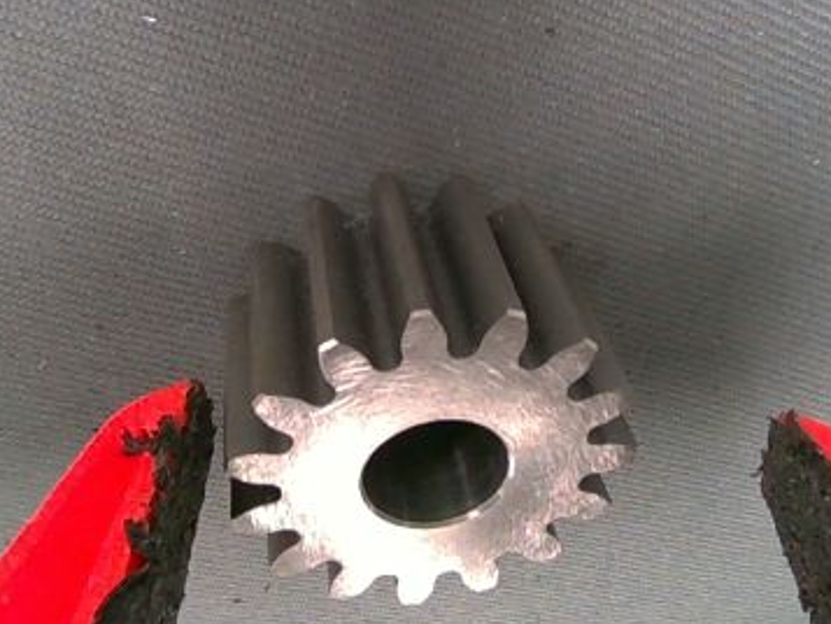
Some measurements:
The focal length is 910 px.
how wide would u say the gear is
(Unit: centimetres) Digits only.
3.9
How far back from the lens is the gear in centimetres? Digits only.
8.2
